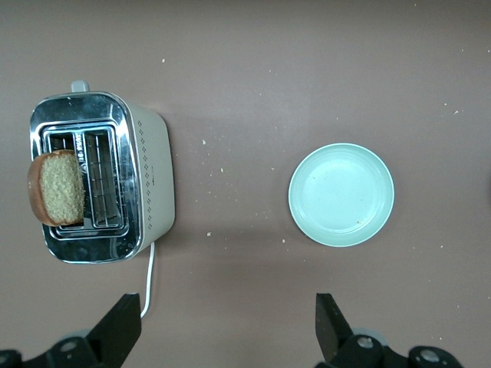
- If a left-to-right scan line sweeps across the photo, does it pass the gripper after or before the toaster at x=118, y=138?
- After
- Which of the image's two halves, left or right, should you print if you want the toaster at x=118, y=138 out of the print?
- Right
